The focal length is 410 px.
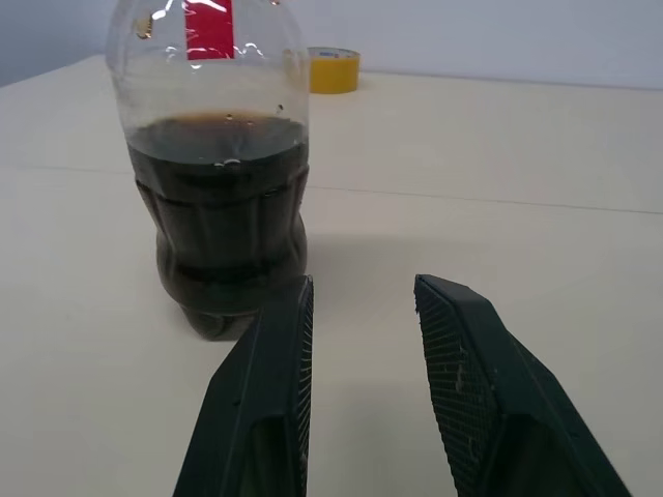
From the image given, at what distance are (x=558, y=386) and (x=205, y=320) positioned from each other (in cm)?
12.5

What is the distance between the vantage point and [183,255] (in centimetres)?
14.6

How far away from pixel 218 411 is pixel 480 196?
24.7cm

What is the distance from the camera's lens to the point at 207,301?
0.15 m

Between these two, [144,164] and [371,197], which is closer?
[144,164]

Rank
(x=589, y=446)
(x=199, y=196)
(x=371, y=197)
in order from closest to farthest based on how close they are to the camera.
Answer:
1. (x=589, y=446)
2. (x=199, y=196)
3. (x=371, y=197)

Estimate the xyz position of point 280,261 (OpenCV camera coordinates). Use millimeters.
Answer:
(-19, 3, 159)

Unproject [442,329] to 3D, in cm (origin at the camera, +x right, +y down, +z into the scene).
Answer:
(2.2, 1.5, 8.0)

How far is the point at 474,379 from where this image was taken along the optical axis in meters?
0.07

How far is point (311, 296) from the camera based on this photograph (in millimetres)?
105

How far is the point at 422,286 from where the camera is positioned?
92 millimetres

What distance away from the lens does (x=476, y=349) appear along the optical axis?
0.07 metres

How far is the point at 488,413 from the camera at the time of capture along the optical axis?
6.2 cm

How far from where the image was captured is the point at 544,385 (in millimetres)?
63

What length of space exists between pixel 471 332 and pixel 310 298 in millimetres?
40

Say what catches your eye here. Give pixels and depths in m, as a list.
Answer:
- dark drink [220,197]: 0.127 m

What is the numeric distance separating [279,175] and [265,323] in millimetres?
69
